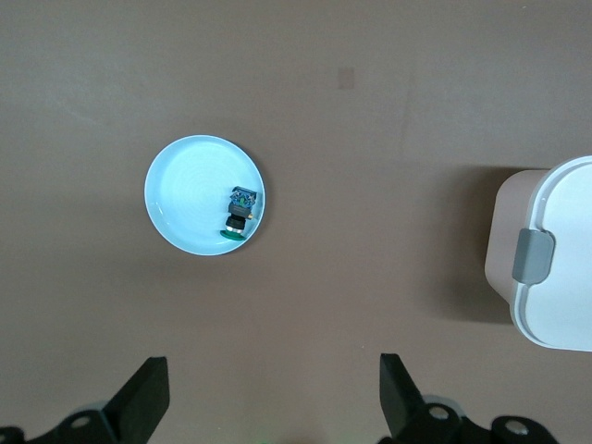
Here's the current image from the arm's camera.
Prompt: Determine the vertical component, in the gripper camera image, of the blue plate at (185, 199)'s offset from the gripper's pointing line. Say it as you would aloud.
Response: seven centimetres up

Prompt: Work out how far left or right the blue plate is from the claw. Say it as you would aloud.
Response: seventeen centimetres to the left

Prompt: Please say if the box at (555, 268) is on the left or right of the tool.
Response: right

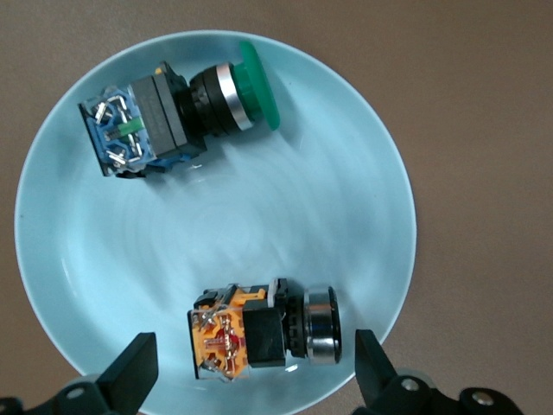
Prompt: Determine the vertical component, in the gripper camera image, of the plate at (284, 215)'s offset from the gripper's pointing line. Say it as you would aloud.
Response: six centimetres up

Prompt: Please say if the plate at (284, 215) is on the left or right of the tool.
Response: right

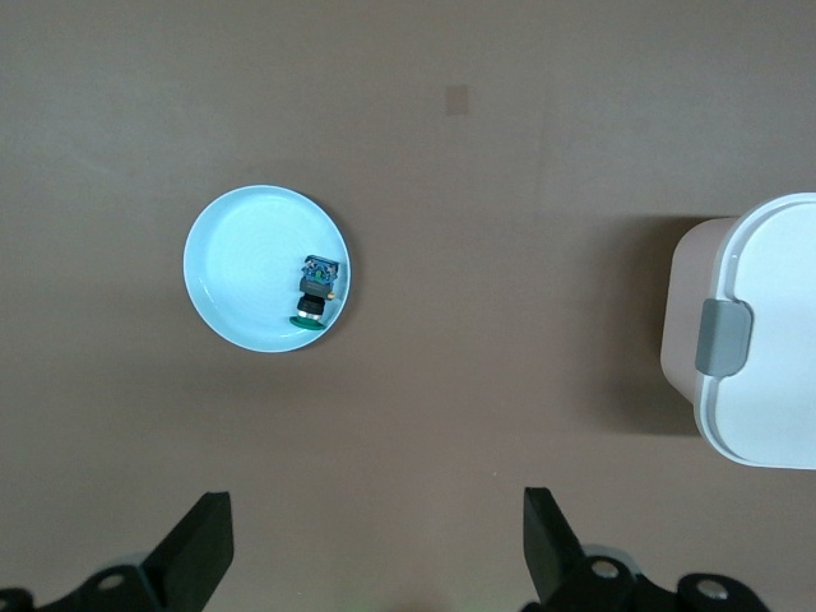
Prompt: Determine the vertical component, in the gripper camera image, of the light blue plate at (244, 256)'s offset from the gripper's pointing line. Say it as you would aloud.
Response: nine centimetres up

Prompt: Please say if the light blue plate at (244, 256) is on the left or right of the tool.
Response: left

